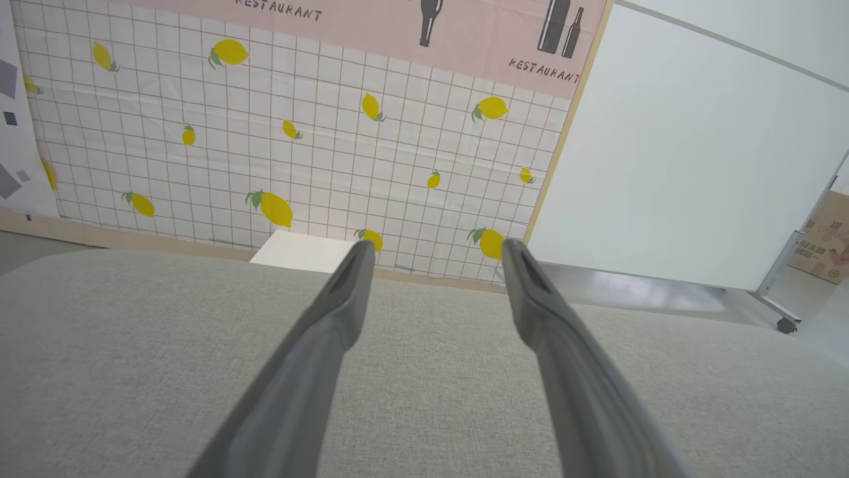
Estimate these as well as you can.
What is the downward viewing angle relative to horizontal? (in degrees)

23

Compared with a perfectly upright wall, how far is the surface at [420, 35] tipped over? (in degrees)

3

